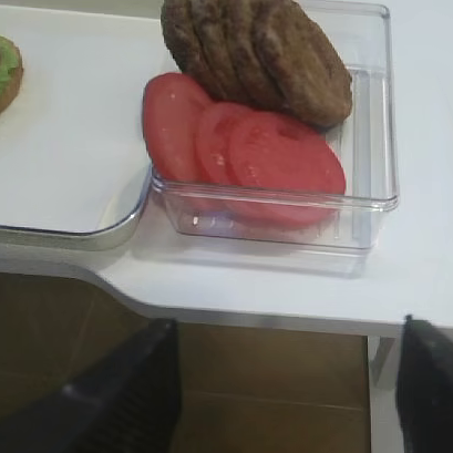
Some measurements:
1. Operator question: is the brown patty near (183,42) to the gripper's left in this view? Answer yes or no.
yes
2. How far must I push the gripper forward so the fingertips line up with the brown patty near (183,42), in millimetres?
242
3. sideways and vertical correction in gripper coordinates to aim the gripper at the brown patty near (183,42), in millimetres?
left: 63 / up: 63
